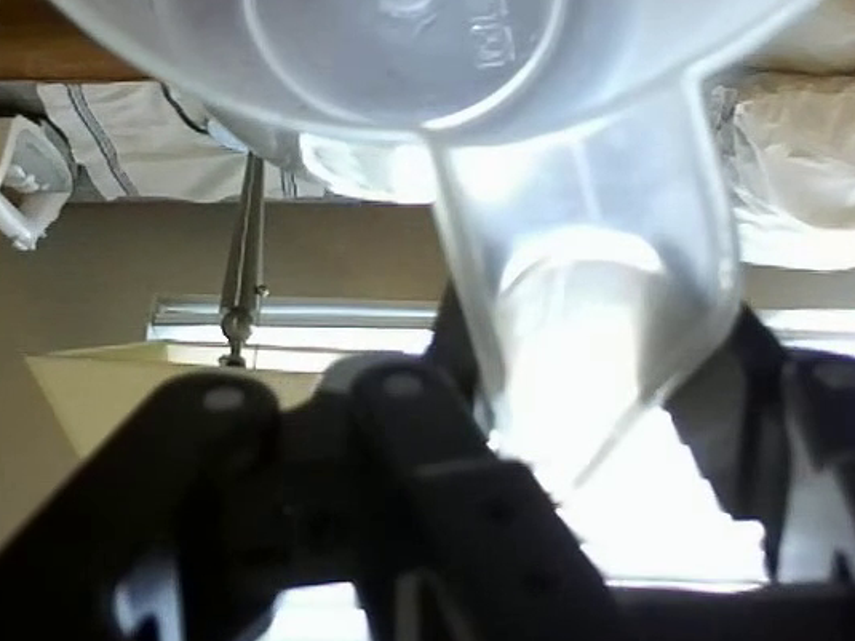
Would you mind estimating how wide the handle located at (584, 211) is, in cm? Roughly is fine. Answer: 3
Looking at this photo, what's the depth of the handle located at (584, 211), in cm? Roughly is fine. Answer: 15
